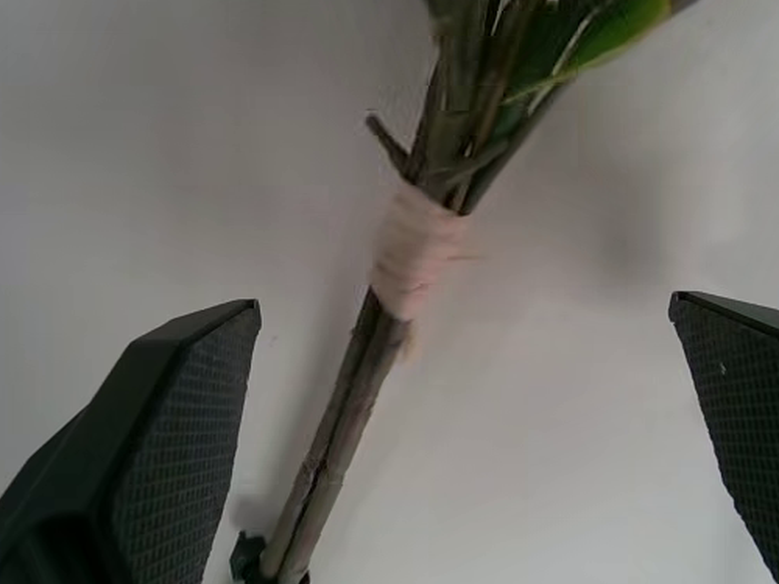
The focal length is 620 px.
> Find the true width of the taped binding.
13mm
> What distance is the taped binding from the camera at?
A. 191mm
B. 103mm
B.
